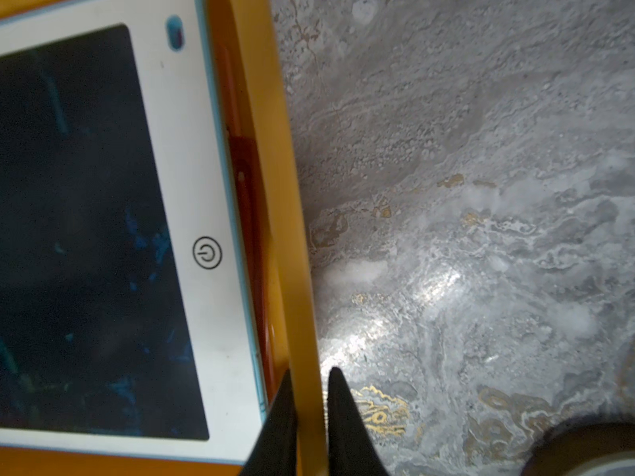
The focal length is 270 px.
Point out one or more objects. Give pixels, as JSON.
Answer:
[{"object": "storage box", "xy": [287, 206]}]

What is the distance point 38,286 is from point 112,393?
0.060m

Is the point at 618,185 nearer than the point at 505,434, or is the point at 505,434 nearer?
the point at 618,185

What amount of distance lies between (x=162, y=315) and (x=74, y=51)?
0.104m

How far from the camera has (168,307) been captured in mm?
122

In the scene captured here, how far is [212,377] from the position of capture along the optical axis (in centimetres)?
13.2

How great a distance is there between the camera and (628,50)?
0.111m

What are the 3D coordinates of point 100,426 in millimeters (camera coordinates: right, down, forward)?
(-115, 93, 142)

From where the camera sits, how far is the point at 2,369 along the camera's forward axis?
13.7 centimetres

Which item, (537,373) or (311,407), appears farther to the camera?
(537,373)

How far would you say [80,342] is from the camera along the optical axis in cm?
13.0

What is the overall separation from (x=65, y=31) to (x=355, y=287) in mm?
157

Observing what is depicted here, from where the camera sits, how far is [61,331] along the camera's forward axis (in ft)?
0.426

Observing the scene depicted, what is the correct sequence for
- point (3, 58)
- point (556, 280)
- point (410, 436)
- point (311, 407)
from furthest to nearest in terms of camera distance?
point (410, 436) > point (556, 280) > point (3, 58) > point (311, 407)

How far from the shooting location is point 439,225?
0.432ft

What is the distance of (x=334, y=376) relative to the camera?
0.083 meters

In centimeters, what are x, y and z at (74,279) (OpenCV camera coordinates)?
(-11.2, 1.8, 12.3)

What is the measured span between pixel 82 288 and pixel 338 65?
0.501 ft
